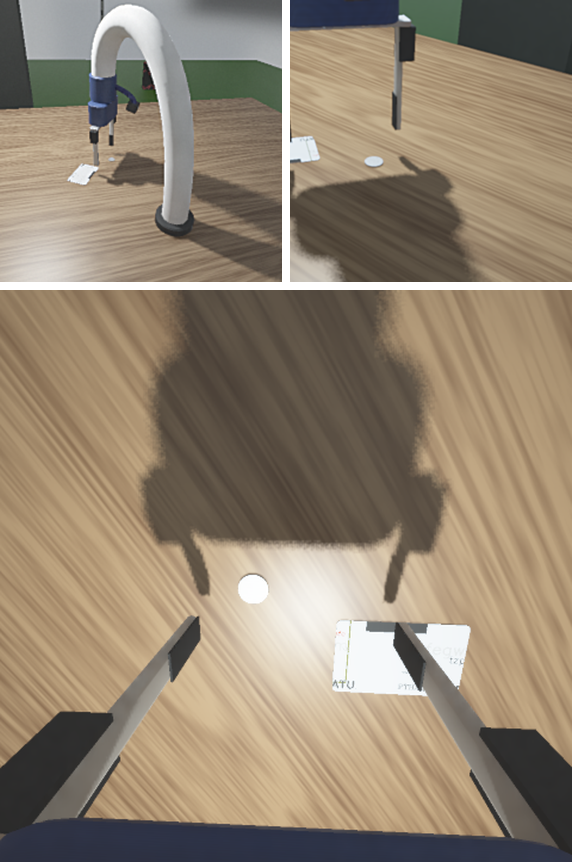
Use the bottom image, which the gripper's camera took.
Question: Determine the lateral and vertical displacement of the end effector required to align it with the card @ x=379, y=662 in the gripper's own frame. Answer in centimeters. Leave out the unit. Use signs: + is left and down.
Answer: -6, 4

Question: Tell me the horizontal and vertical moves to align the end effector with the coin @ x=253, y=588. Answer in centimeters. Leave out the unit. Count left and down as positive.
Answer: 3, -1

Question: Distance of the card @ x=379, y=662 from the lens, in centimeters? Leave out the unit.
Answer: 21

